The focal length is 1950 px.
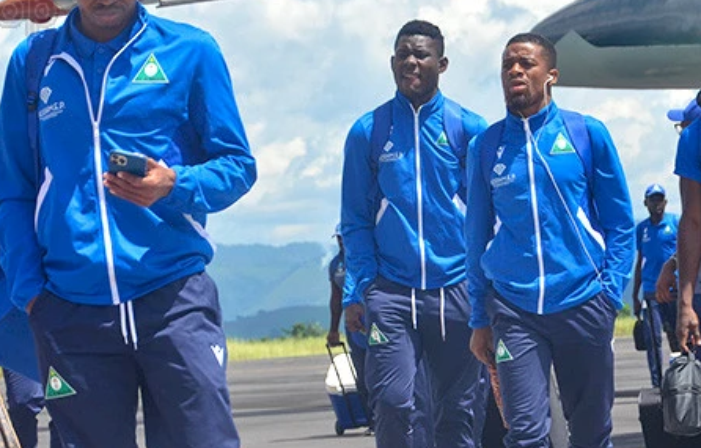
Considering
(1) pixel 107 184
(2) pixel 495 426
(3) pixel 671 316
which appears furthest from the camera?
(3) pixel 671 316

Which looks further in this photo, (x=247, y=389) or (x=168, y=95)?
(x=247, y=389)

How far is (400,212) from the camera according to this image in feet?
29.5

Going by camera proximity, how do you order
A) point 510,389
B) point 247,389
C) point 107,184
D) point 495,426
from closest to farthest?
point 107,184, point 510,389, point 495,426, point 247,389

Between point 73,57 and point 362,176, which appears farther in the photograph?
point 362,176

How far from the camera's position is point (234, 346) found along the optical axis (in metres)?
53.3

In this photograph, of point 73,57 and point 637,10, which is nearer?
point 73,57

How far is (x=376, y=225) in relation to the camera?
909 cm

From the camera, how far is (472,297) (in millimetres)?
8370

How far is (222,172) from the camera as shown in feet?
18.7

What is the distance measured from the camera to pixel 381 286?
29.4 feet

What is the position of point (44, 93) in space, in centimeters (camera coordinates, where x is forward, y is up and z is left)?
(582, 39, 91)

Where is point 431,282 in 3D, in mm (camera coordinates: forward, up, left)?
(8887, -265, -370)

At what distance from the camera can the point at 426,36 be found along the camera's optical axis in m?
9.23

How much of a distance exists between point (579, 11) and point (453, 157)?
12489mm

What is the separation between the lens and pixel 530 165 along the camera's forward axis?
820 cm

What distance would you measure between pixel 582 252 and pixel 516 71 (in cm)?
81

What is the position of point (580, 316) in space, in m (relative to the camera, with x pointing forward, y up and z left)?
(8.02, -0.38, -0.95)

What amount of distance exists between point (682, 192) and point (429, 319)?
4.21 feet

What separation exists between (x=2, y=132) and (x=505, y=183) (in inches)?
114

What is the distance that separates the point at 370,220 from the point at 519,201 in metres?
1.14

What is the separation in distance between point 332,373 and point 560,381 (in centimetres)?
743

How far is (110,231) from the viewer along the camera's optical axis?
563cm
